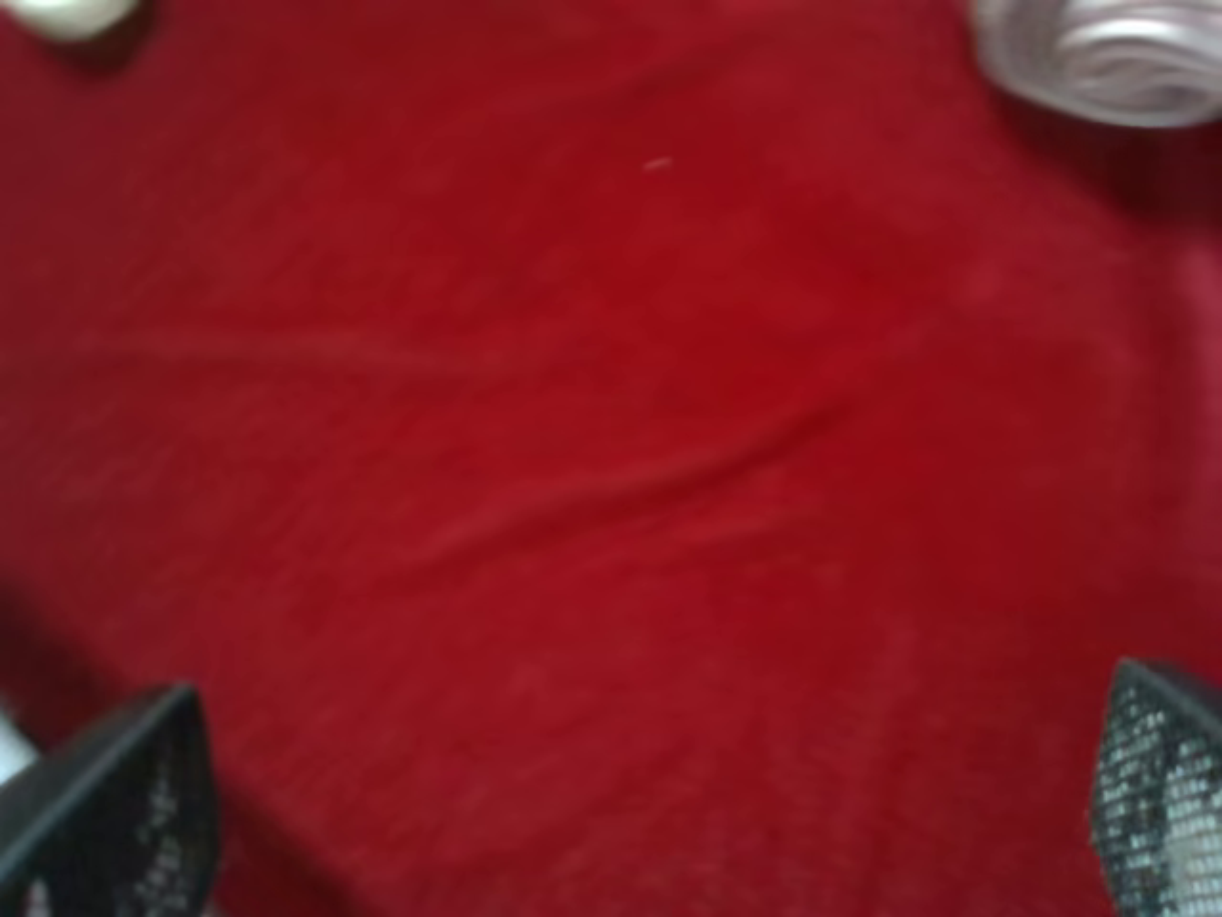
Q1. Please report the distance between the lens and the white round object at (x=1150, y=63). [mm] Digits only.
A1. 346

